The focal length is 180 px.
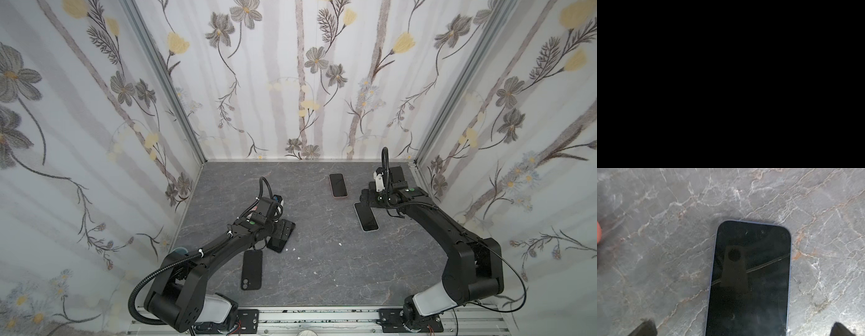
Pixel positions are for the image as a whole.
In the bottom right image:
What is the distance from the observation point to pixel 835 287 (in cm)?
17.9

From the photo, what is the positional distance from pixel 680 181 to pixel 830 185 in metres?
0.16

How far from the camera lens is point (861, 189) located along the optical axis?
181 millimetres

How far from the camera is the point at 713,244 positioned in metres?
0.18

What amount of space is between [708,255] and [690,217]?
3.8 cm

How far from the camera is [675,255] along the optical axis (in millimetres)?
178

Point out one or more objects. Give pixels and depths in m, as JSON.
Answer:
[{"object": "desk", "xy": [842, 176], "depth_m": 0.182}, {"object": "blue-edged phone", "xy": [748, 290], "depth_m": 0.170}]

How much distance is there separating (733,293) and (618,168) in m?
0.16

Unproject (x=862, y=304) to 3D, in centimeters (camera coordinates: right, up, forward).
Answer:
(12.7, -4.6, 17.8)

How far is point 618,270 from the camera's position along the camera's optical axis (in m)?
0.18

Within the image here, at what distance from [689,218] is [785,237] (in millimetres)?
93

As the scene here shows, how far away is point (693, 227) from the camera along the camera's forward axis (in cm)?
17.9

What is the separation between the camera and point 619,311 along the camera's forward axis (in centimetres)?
17.6

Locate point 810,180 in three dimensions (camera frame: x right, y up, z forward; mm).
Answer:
(84, 70, 181)

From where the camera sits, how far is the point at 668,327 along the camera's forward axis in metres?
0.18
